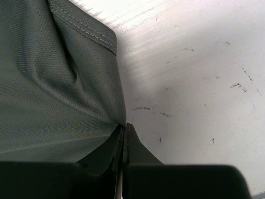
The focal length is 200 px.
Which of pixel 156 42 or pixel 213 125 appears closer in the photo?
pixel 156 42

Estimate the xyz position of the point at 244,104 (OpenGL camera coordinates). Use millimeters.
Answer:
(101, -4, -179)

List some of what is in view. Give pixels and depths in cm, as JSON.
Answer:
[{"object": "dark grey t-shirt", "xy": [37, 83], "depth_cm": 15.7}]

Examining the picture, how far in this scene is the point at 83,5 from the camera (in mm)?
153

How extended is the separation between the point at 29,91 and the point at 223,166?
16.6cm

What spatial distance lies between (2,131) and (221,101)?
0.644ft

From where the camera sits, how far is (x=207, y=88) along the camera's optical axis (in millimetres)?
174

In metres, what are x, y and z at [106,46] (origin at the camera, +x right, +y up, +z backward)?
(-0.019, 0.039, -0.149)

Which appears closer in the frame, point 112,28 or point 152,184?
point 152,184

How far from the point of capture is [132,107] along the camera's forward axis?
0.179 meters

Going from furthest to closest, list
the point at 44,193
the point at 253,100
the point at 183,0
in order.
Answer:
the point at 253,100 > the point at 183,0 > the point at 44,193

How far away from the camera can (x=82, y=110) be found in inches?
6.56

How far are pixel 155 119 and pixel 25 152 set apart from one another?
0.123m

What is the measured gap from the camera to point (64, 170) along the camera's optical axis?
33 millimetres

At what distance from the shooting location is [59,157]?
18.3cm

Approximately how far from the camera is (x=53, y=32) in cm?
14.8

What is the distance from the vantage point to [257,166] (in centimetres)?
20.0

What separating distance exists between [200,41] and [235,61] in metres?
0.036
